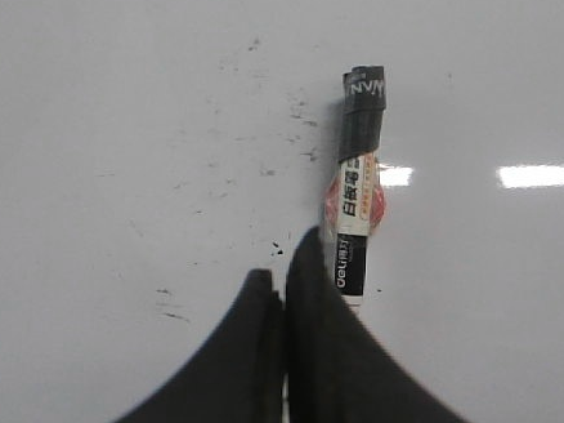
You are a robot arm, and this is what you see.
Operator: What's the depth to the marker located at (357, 186) in mm? A rough figure will do. Don't use digits.
Robot: Three hundred seven millimetres
Operator: Estimate the distance from the camera to the spot at (47, 298). Use mm. A rough figure will do. Don't use digits.
Robot: Three hundred thirty-seven millimetres
Operator: Along the viewing direction, how far away is the spot at (18, 213) in mm? A rough figure will do. Don't use digits.
Robot: Three hundred forty millimetres
Operator: Measure how far the spot at (65, 236) and the marker located at (357, 186) are from each other. Use mm. A rough figure will do. Don't use digits.
Robot: One hundred fifty-six millimetres
Operator: What distance separates the spot at (26, 413) from the camera in mm? A rough figure will do. Don't use digits.
Robot: Three hundred thirty-nine millimetres
Operator: Compute the depth of the spot at (388, 328) in camera coordinates. Use mm. A rough figure will do. Don't use digits.
Robot: Three hundred twenty millimetres
Operator: Checking: how far is the spot at (367, 363) from my camera right now in mm? A rough figure will do. Don't use digits.
Robot: Eighty-six millimetres
